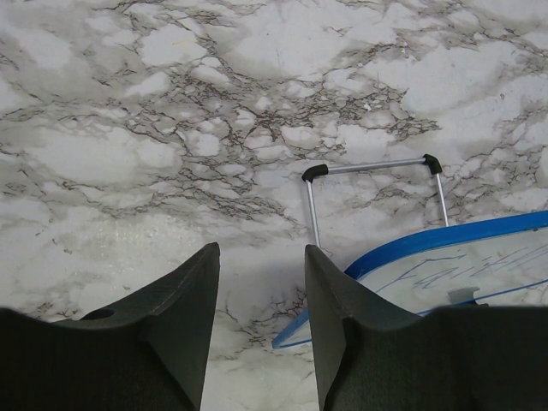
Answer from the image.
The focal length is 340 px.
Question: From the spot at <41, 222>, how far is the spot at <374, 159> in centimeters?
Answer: 30.4 centimetres

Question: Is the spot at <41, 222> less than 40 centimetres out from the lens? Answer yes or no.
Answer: yes

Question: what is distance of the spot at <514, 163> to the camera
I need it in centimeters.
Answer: 39.0 centimetres

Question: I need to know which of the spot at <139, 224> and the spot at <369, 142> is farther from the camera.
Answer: the spot at <369, 142>

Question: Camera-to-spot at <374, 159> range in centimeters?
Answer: 34.4 centimetres

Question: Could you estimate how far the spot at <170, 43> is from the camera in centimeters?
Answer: 30.7 centimetres

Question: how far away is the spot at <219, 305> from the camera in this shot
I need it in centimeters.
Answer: 28.8 centimetres

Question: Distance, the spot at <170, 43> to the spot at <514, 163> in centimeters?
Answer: 39.8 centimetres

